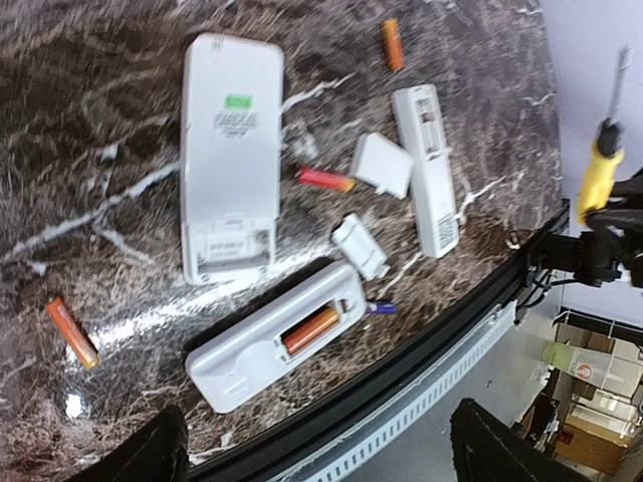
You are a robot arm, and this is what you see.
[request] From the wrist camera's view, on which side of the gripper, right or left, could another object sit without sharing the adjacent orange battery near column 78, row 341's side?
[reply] Right
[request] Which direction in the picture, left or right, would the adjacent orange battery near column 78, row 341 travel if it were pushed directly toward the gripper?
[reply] Right
